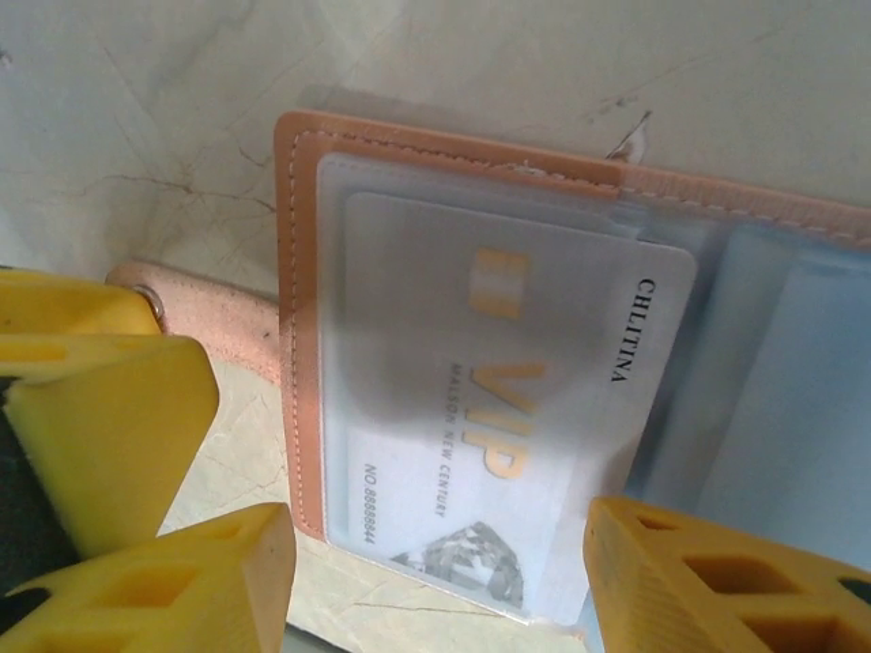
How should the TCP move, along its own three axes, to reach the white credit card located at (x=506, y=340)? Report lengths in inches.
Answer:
right 0.4 / up 1.2 / forward 0.4
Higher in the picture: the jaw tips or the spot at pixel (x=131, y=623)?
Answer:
The jaw tips.
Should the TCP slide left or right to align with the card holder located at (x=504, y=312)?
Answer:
right
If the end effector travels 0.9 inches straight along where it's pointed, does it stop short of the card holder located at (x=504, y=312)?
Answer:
No.
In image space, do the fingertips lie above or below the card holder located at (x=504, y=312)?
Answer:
Below.
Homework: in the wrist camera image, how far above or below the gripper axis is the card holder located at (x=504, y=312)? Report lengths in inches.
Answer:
up 1.4
